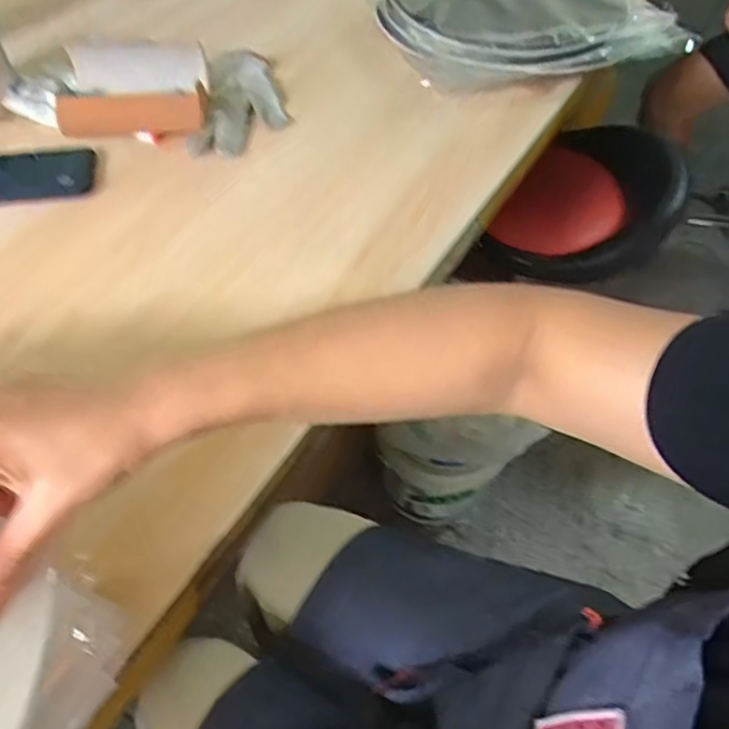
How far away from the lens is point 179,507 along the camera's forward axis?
1.369 feet

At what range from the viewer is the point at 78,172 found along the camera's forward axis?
65.0 cm

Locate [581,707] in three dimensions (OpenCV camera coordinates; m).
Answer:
(0.101, 0.160, 0.297)

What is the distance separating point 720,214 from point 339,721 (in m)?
1.61

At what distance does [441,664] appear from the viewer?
1.740 ft

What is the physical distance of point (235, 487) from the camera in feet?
1.40

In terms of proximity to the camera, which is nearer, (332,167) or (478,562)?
(478,562)

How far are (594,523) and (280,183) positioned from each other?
0.94 meters

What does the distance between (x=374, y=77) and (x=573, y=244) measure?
74.9cm

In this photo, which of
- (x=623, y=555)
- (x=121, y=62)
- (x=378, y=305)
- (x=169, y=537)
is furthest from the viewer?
(x=623, y=555)

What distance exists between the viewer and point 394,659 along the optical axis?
55.3 cm

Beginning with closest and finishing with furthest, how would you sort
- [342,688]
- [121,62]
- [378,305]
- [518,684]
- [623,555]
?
[378,305] < [518,684] < [342,688] < [121,62] < [623,555]

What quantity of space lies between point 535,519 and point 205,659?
871mm

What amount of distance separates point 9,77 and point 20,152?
3.80 inches

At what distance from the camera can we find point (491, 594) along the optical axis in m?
0.56

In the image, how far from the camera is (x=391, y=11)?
0.83 metres

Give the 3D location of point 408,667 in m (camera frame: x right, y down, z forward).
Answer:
(0.038, 0.259, 0.546)

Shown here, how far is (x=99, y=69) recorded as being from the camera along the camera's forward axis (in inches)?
29.09

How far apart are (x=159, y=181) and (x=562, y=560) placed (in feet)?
3.45

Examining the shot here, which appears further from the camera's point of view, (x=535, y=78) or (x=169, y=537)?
(x=535, y=78)

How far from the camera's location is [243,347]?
13.09 inches

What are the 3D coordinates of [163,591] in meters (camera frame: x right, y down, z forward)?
(-0.130, 0.146, 0.412)
